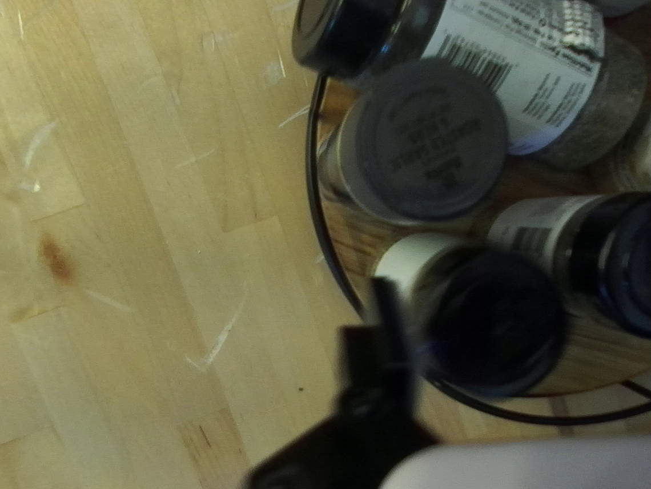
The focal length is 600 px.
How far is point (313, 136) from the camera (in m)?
0.27
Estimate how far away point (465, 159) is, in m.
0.20
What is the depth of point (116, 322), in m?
0.30
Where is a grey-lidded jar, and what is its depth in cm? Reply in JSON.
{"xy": [411, 157], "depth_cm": 19.8}
